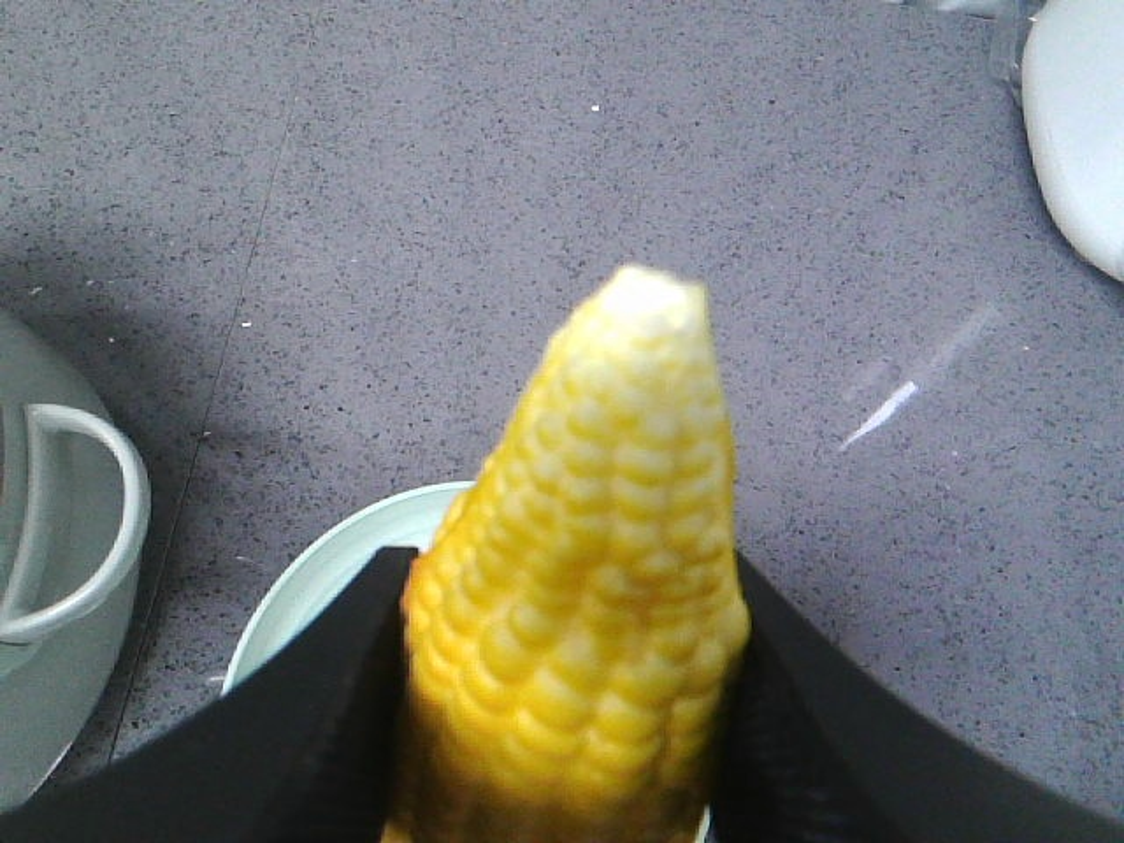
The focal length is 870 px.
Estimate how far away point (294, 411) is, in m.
0.42
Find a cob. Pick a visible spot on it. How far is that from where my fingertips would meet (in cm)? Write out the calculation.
Where the fingertips would meet: at (559, 611), depth: about 12.0 cm
Cob: at (580, 619), depth: about 8.5 cm
Ahead = object depth - fingertip depth = 8.5 - 12.0 = -3.5 cm
Right of the fingertips: about 0.2 cm
Down from the fingertips: about -0.8 cm
Straight-line distance = sqrt(ahead^2 + right^2 + down^2) = sqrt((-3.5)^2 + 0.2^2 + (-0.8)^2) = 3.6 cm
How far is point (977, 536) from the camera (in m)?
0.42
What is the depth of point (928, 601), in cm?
40.9
